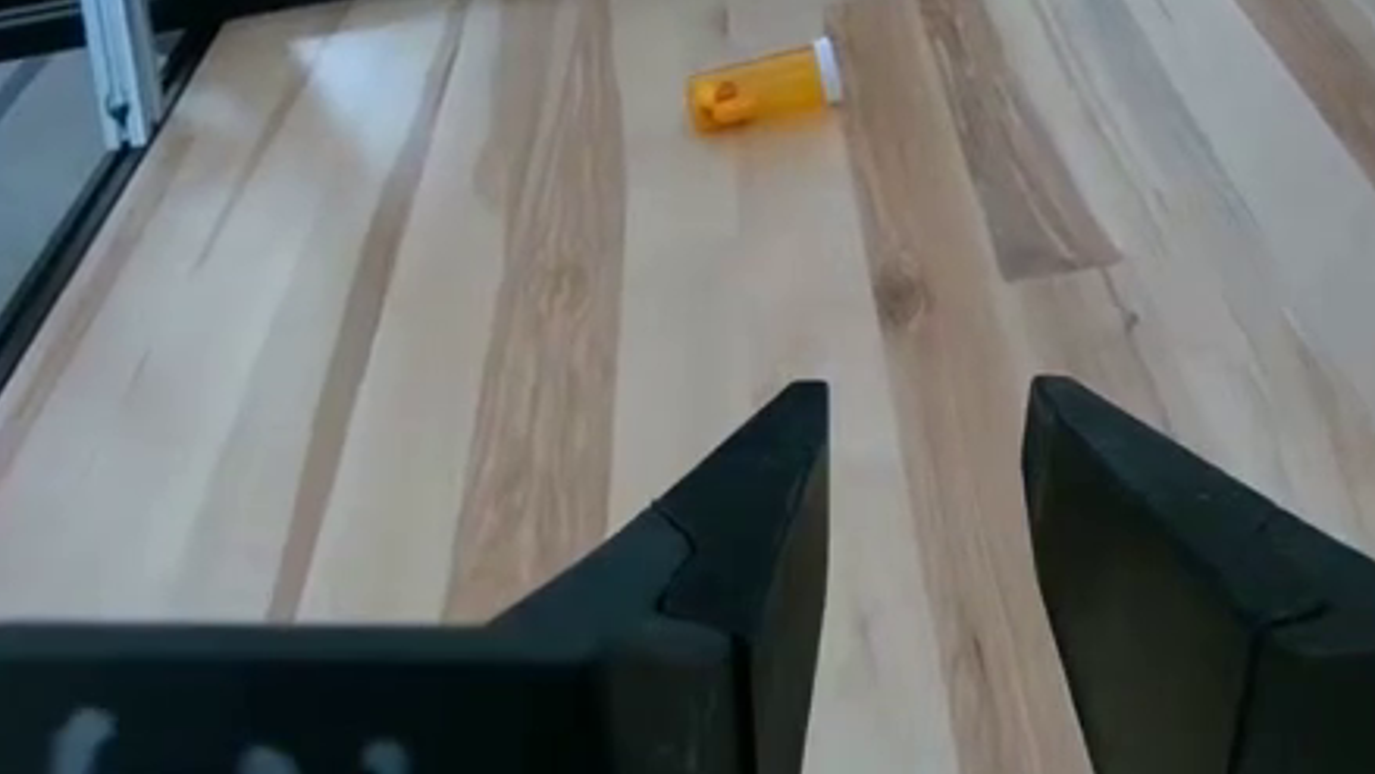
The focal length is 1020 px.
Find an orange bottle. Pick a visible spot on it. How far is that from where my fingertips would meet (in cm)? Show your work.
Where the fingertips would meet: pixel (930, 422), depth: about 10.9 cm
Orange bottle: pixel (790, 83), depth: about 41.4 cm
Ahead = object depth - fingertip depth = 41.4 - 10.9 = 30.5 cm
Right of the fingertips: about -2.7 cm
Down from the fingertips: about -8.6 cm
Straight-line distance = sqrt(ahead^2 + right^2 + down^2) = sqrt(30.5^2 + (-2.7)^2 + (-8.6)^2) = 31.8 cm
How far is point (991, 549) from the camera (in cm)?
27.3
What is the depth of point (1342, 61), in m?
0.398
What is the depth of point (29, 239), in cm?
44.4
